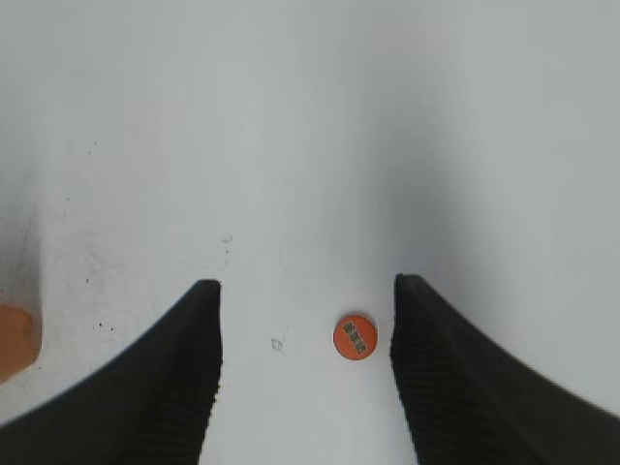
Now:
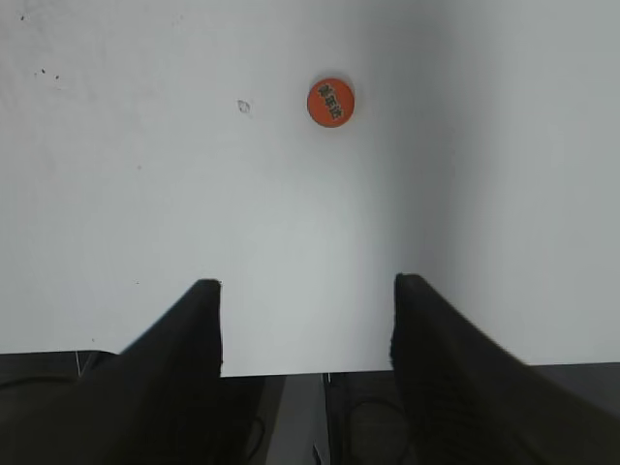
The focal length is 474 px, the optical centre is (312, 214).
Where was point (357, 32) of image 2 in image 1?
[373, 273]
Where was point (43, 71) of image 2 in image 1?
[100, 324]
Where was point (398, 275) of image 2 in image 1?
on the gripper
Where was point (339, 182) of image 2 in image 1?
[371, 414]
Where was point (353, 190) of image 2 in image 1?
[385, 421]
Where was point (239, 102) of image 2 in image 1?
[272, 340]
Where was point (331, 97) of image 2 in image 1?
[355, 333]
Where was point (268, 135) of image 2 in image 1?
[300, 370]
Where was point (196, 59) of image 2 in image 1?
[233, 305]
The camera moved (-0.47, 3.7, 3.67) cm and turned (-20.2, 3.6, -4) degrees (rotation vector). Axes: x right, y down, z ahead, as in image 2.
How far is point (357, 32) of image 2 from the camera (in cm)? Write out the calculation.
Match in image 1: (373, 273)
Lens distortion: small
Without the rotation = (373, 273) rotated by (20.2, -3.6, 4) degrees = (345, 107)
Disparity in y = 107 − 32 = 75 px
Pixels from centre = 107 − 214 = -107 px
Depth = (focal length × move down − pixels from centre × move ahead) / disparity = (474 × 3.7 − (-107) × 3.67) / 75 = (1753.8 − (-392.69)) / 75 = 2146.49 / 75 = 28.6 cm
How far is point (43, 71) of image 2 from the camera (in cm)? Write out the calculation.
Match in image 1: (100, 324)
Lens distortion: small
Without the rotation = (100, 324) rotated by (20.2, -3.6, 4) degrees = (65, 139)
Disparity in y = 139 − 71 = 68 px
Pixels from centre = 139 − 214 = -75 px
Depth = (focal length × move down − pixels from centre × move ahead) / disparity = (474 × 3.7 − (-75) × 3.67) / 68 = (1753.8 − (-275.25)) / 68 = 2029.05 / 68 = 29.8 cm
